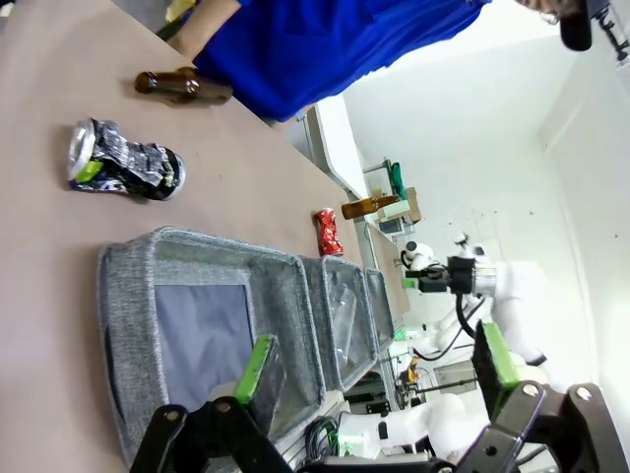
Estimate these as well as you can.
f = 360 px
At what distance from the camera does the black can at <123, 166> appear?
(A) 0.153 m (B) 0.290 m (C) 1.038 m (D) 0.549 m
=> B
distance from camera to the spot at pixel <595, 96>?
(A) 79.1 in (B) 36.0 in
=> A
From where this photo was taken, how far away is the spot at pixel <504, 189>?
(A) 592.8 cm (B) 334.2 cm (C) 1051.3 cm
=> B
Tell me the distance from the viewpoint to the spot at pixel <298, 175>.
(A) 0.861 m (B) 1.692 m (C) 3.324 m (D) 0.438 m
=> A
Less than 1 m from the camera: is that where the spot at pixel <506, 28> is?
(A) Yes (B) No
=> B
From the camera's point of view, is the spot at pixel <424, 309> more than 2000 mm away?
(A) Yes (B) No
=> A
